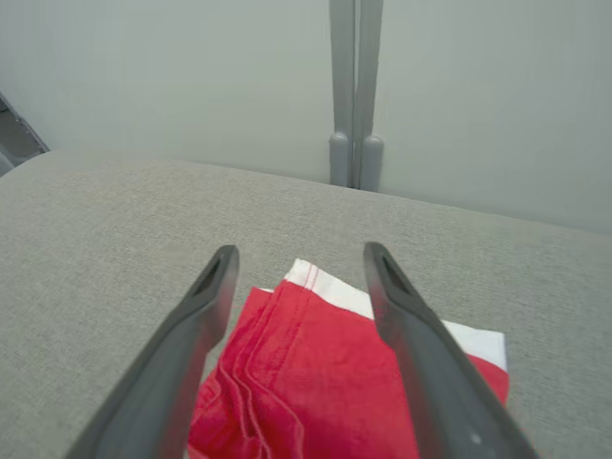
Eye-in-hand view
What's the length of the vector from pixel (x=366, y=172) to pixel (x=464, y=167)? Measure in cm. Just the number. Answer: 18.3
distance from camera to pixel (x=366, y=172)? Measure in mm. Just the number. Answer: 672
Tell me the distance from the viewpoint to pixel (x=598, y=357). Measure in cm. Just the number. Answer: 21.0
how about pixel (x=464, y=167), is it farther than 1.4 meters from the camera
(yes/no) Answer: No
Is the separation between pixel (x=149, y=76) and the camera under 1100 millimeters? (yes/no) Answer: Yes
